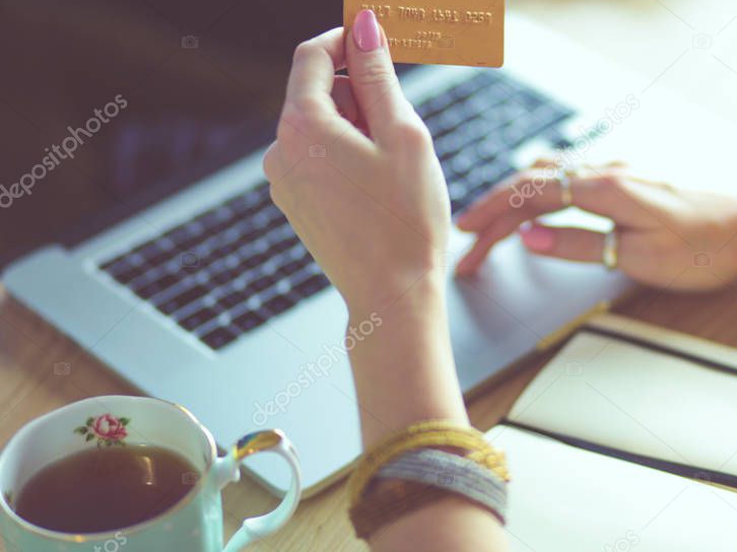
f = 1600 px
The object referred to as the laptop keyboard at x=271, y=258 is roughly 25 cm long.
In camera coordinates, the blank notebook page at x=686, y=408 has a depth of 81 cm.
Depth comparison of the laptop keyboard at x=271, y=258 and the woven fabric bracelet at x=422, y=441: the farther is the laptop keyboard.
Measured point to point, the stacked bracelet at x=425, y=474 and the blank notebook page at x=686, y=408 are 17 cm apart.
